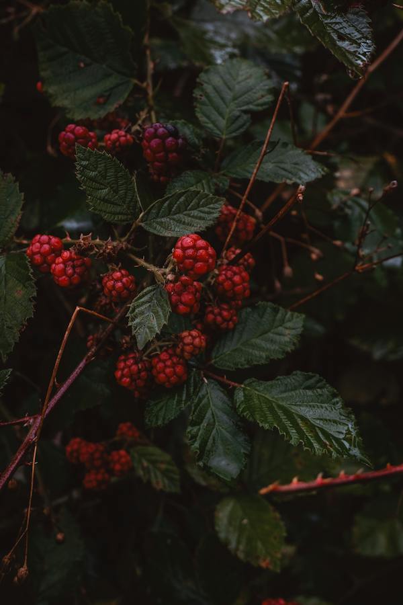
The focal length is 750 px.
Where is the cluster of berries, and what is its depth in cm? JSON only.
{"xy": [103, 458], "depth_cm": 32.0}
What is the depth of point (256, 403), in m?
0.265
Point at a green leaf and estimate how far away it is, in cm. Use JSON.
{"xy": [301, 413], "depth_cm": 26.0}
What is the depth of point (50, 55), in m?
0.315
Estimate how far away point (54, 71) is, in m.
0.315
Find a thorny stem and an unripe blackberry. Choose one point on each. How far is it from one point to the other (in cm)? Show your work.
Thorny stem: pixel (257, 164), depth ≈ 28.2 cm
Unripe blackberry: pixel (162, 150), depth ≈ 27.0 cm
Difference across the image ≈ 3.5 cm
Depth difference = 28.2 - 27.0 = 1.2 cm
Total distance = √(difference across the image² + depth difference²) = √(3.5² + 1.2²) = 3.7 cm
